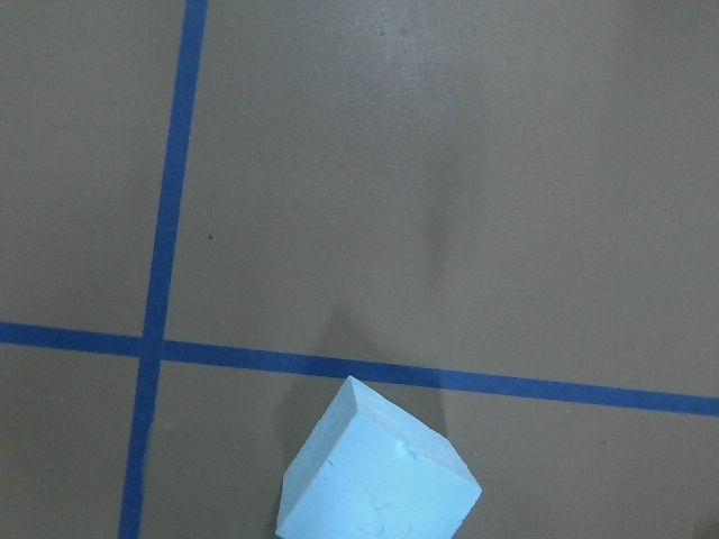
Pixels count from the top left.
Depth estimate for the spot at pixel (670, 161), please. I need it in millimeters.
272
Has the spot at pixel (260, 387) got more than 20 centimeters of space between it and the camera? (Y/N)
Y
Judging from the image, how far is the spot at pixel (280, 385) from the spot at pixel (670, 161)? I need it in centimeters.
23.4
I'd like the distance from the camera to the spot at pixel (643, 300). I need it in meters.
0.274
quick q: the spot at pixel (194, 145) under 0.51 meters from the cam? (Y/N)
Y
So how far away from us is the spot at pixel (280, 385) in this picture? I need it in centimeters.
25.9
